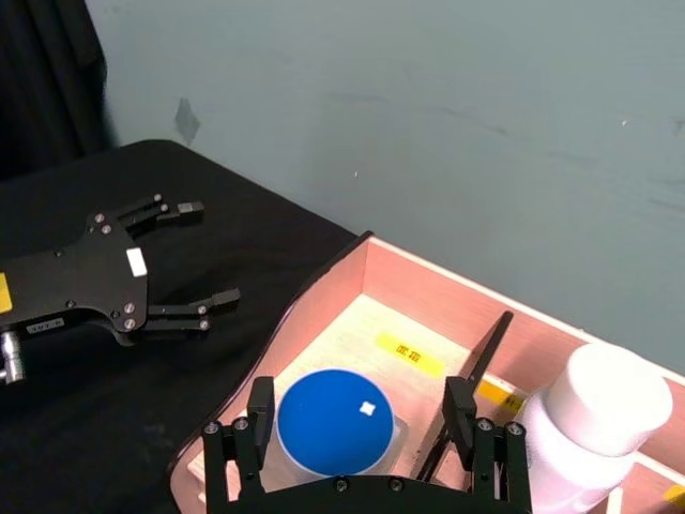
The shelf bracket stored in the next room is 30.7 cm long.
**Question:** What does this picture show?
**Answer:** A black gripper is positioned over a wooden tray holding a blue-topped container and a white bottle, with another black gripper over a black cloth to the left.

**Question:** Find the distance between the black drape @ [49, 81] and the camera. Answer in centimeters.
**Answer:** approximately 70.6 cm

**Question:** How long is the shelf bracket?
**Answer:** 30.7 cm

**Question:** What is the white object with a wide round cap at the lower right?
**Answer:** It is a white plastic bottle.

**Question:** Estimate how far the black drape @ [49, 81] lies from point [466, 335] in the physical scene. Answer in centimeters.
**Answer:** approximately 79.3 cm

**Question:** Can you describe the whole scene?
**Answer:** A light wooden tray with yellow labels sits beside a grey wall and holds a round container with a blue top and a white bottle. A black gripper reaches in from the bottom edge, and a second black gripper is on the left above a surface covered in black cloth. Dark fabric also hangs in the upper left corner.

